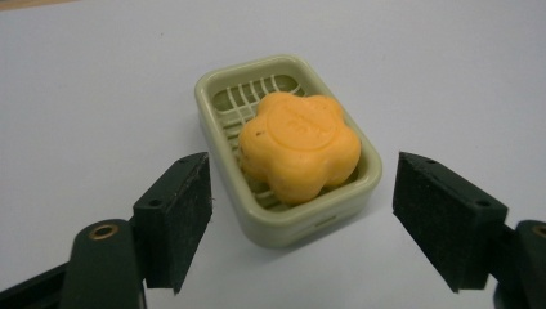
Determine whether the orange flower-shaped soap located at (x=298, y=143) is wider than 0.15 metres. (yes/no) no
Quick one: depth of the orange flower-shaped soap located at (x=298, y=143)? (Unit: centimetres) 14.6 centimetres
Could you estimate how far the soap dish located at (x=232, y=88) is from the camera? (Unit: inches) 8.0 inches
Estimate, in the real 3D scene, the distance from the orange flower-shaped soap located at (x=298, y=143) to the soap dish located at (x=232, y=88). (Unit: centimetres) 8.3 centimetres
